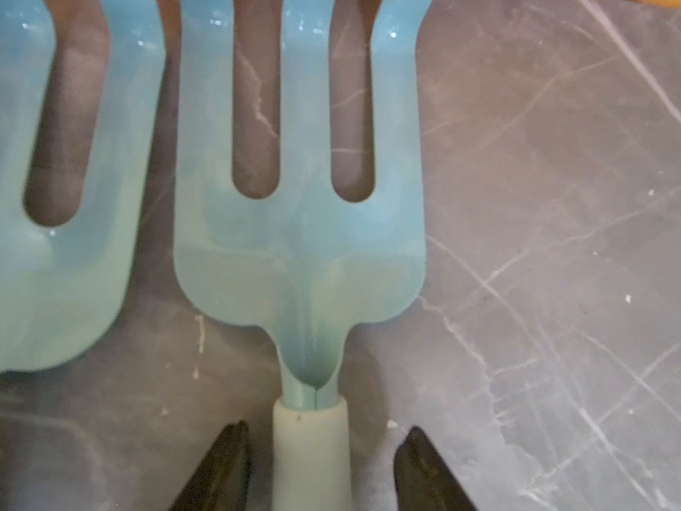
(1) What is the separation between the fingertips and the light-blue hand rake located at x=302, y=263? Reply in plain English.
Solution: The light-blue hand rake located at x=302, y=263 lies roughly 4.2 cm from the fingertips.
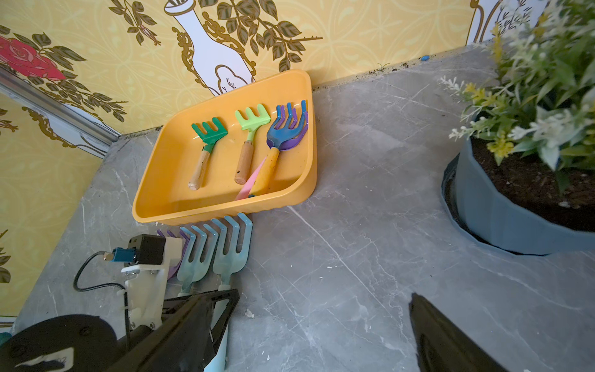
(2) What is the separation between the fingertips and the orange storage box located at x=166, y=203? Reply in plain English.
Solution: The orange storage box lies roughly 44.5 cm from the fingertips.
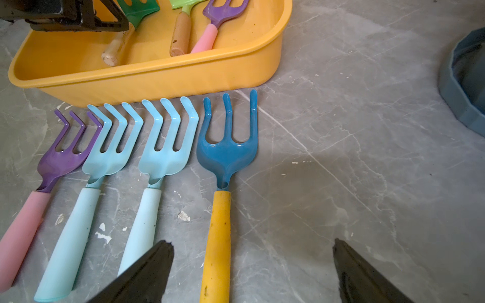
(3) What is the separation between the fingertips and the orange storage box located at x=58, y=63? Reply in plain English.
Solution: The orange storage box lies roughly 36.7 cm from the fingertips.
